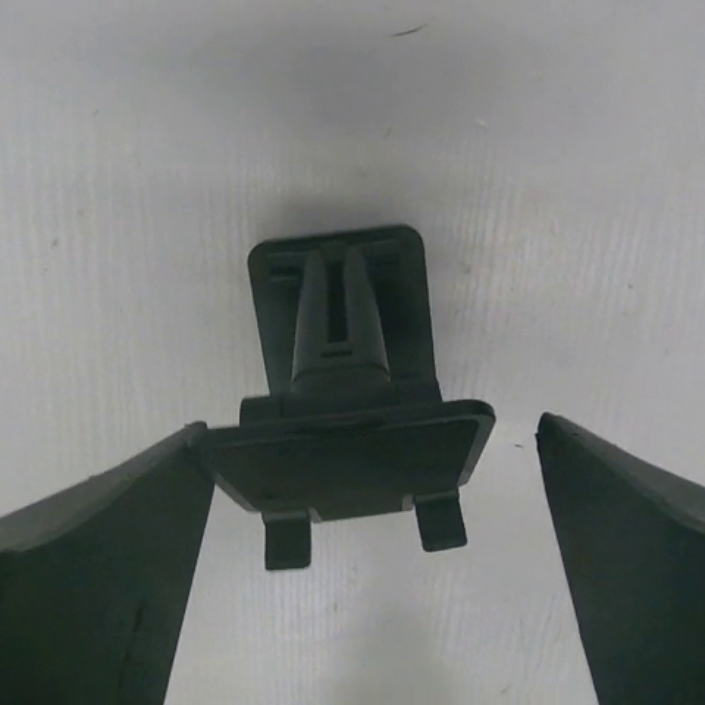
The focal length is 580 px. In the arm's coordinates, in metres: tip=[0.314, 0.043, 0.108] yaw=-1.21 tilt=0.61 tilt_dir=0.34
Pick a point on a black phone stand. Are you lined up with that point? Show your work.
Black phone stand: pixel (338, 301)
Going straight down, the gripper lands at: (376, 427)
Error right in the image: about -0.012 m
Error up in the image: about 0.028 m
Image right, in the arm's axes = (cos(yaw), sin(yaw)) = (cos(-1.21), sin(-1.21)) = (0.353, -0.936)
Image up, in the arm's axes = (-sin(yaw), cos(yaw)) = (0.936, 0.353)
Move = error right * image right + error up * image up = -0.012 * (0.353, -0.936) + 0.028 * (0.936, 0.353) = (0.022, 0.021) m
New position = tip + move = (0.314, 0.043) + (0.022, 0.021) = (0.336, 0.064) m
Distance to move = sqrt(0.022^2 + 0.021^2) = 0.030 m
Lined up (within 0.02 m)? 0.030 >= 0.02, so no
